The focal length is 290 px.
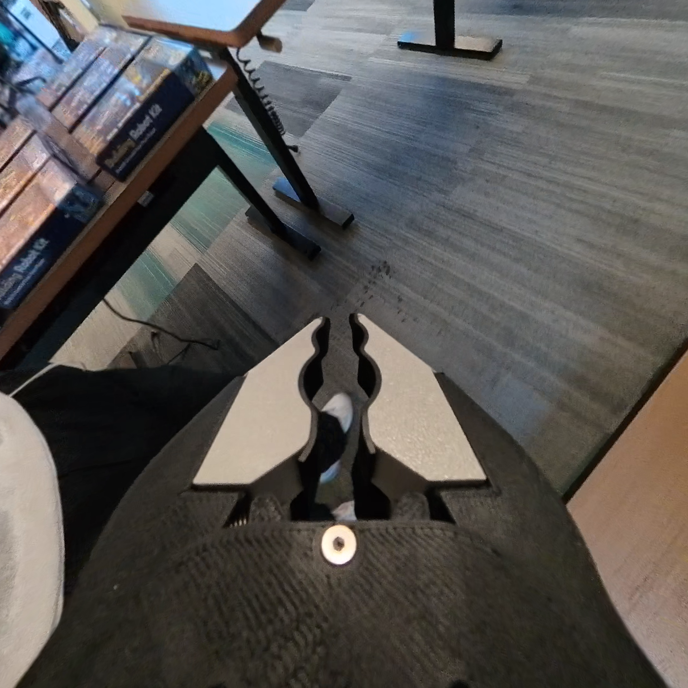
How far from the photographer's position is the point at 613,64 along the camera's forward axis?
3.589 ft

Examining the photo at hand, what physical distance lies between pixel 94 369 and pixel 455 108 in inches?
90.94

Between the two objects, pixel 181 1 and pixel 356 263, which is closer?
pixel 181 1

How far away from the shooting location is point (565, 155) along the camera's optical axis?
105.1 cm

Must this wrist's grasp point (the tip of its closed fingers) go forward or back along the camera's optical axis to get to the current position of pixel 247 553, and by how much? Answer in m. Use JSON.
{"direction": "back", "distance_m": 0.104}

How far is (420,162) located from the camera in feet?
4.192

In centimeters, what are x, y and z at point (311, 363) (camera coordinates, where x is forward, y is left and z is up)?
(10.1, 1.2, -0.7)

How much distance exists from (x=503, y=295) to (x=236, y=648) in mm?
1109

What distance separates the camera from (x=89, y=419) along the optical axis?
0.335 metres

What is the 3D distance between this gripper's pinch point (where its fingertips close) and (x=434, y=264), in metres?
1.052

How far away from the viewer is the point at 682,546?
605 millimetres

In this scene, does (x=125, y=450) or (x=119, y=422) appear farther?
(x=119, y=422)

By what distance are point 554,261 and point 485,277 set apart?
211mm

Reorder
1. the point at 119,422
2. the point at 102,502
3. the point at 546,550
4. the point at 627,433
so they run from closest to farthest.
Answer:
the point at 546,550, the point at 102,502, the point at 119,422, the point at 627,433

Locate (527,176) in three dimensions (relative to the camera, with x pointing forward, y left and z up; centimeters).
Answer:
(107.8, -68.5, 62.7)

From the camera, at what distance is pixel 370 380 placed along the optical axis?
0.101m

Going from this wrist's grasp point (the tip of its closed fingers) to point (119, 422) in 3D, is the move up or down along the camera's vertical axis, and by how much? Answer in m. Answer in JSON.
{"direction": "down", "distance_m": 0.112}

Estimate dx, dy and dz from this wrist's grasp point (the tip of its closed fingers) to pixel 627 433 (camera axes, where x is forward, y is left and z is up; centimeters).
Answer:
(53.9, -68.1, -22.7)

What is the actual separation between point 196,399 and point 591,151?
4.801 ft

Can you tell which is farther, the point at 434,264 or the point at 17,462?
the point at 434,264

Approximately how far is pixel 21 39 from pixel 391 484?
6130 mm

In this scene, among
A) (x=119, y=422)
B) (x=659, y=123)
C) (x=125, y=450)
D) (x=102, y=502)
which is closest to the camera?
(x=102, y=502)

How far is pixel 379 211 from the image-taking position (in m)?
1.273

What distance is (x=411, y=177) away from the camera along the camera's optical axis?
1269 mm

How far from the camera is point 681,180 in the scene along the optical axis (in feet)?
2.940

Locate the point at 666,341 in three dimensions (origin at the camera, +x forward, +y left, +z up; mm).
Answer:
(789, -882, 6)

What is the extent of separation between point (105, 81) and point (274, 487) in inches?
45.01
